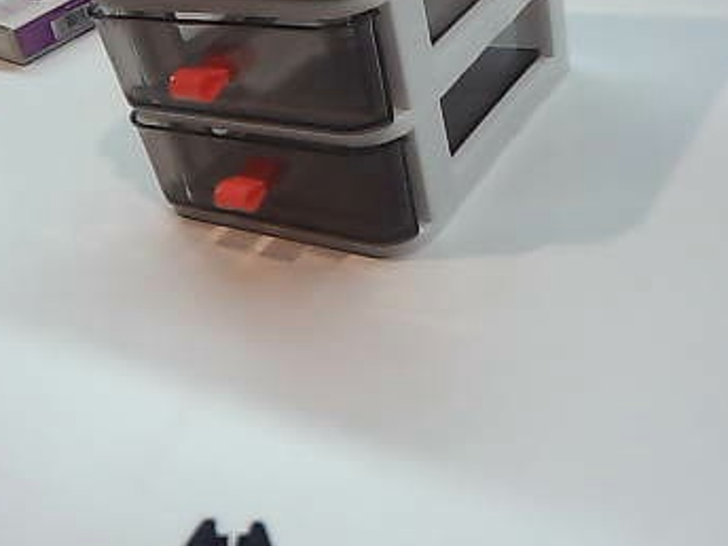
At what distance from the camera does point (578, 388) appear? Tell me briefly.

0.30 m or so.

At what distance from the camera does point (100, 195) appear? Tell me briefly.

0.45 m or so.

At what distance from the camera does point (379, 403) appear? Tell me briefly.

0.31 m or so.

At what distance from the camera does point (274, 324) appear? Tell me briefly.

0.35 m or so.

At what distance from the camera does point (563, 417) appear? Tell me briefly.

0.29 m or so.

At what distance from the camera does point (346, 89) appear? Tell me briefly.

0.33 m or so.

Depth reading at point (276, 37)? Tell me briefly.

About 0.33 m from the camera.

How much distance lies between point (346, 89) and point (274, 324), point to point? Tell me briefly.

Best guess: 0.09 m.

